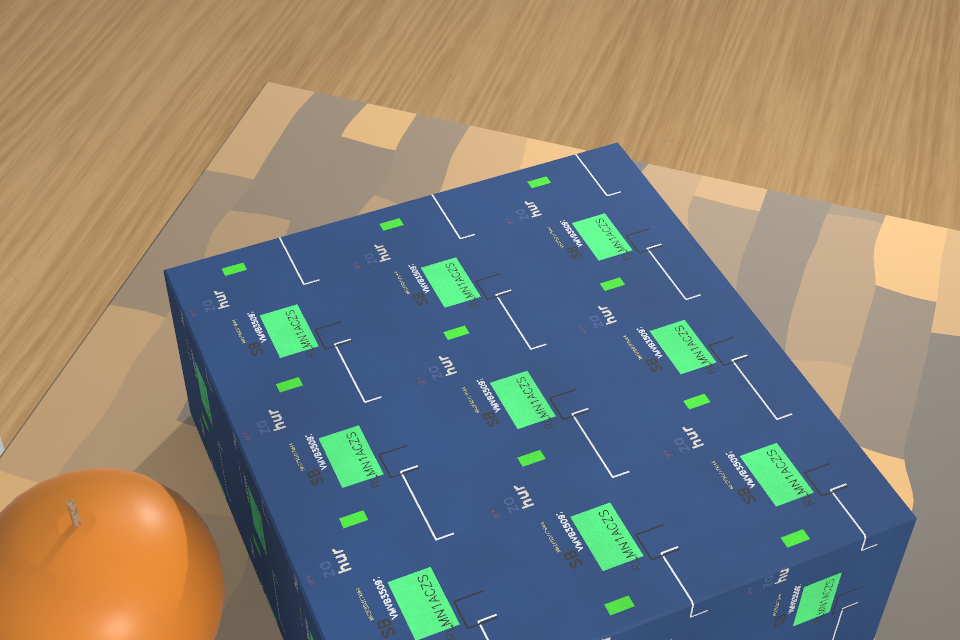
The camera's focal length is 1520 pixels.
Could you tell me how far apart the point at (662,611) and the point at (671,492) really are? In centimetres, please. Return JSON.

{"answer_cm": 4.3}

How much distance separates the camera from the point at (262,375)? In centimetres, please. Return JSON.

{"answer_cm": 49.3}

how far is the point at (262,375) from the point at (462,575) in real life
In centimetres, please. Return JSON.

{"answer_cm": 10.1}

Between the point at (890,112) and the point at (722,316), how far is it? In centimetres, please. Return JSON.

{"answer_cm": 148.2}

